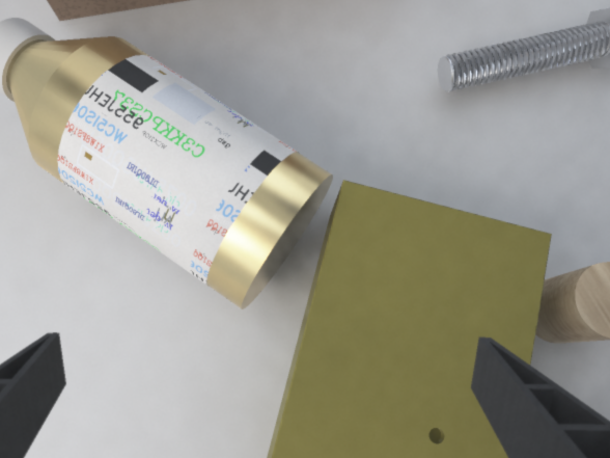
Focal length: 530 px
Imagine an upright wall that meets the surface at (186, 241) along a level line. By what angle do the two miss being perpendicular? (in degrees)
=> approximately 51°
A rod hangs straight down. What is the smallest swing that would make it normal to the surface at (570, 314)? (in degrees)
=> approximately 90°
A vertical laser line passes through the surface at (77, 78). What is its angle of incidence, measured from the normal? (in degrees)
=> approximately 1°
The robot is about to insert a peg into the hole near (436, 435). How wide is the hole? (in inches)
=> approximately 0.2 inches
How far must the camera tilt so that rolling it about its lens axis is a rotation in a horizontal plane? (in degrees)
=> approximately 15°
